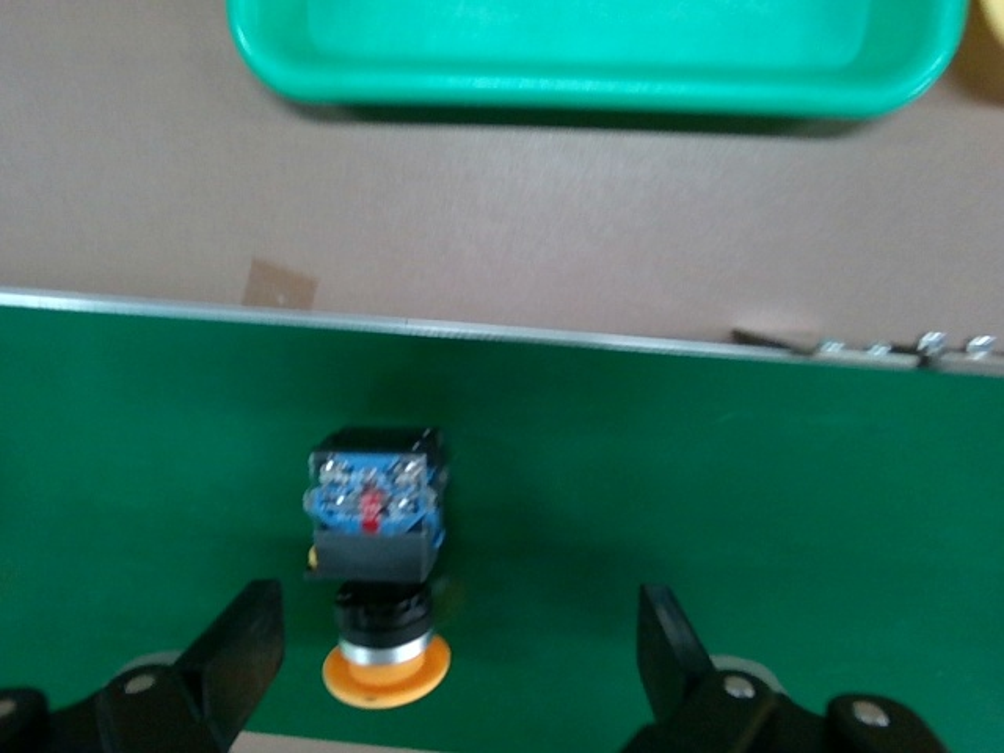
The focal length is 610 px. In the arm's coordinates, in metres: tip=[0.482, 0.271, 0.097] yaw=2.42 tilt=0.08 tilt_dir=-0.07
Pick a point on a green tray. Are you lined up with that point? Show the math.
Green tray: pixel (849, 58)
Where the gripper would land: (477, 545)
Offset right in the picture ≈ 0.137 m
Offset up in the picture ≈ 0.166 m
Picture right, in the arm's axes = (cos(yaw), sin(yaw)) = (cos(2.42), sin(2.42)) = (-0.751, 0.661)
Picture up, in the arm's axes = (-sin(yaw), cos(yaw)) = (-0.661, -0.751)
Move = offset right × picture right + offset up × picture up = 0.137 × (-0.751, 0.661) + 0.166 × (-0.661, -0.751) = (-0.213, -0.034) m
New position = tip + move = (0.482, 0.271) + (-0.213, -0.034) = (0.269, 0.237) m
Length of the move = √((-0.213)² + (-0.034)²) = 0.216 m
Lined up (within 0.02 m)? 0.216 ≥ 0.02, so no
